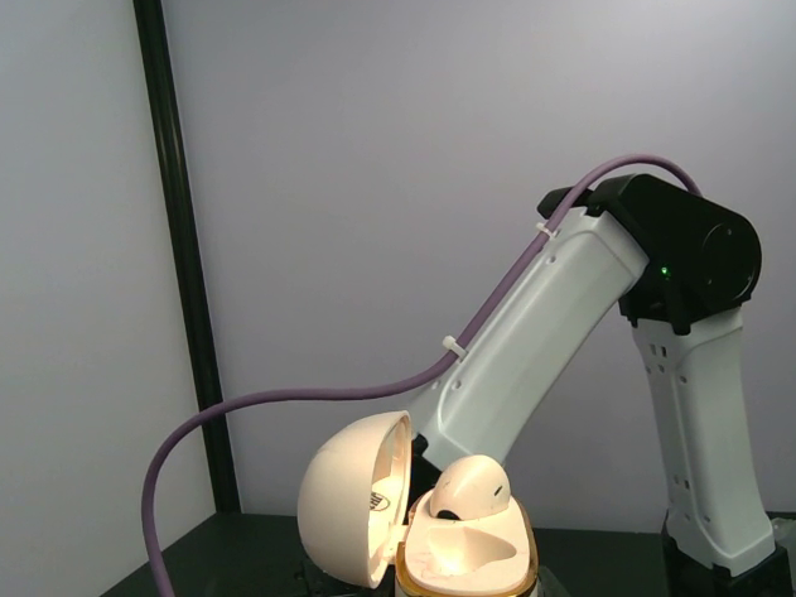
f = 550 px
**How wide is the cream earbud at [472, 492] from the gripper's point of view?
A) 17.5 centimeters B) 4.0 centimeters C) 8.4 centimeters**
B

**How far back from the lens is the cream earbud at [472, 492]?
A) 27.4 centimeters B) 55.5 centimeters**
A

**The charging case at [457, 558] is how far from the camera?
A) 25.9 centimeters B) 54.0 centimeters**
A

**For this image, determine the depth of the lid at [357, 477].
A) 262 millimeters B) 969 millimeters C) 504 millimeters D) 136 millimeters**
A

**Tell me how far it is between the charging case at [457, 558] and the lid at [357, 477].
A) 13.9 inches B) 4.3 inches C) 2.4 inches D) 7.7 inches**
C

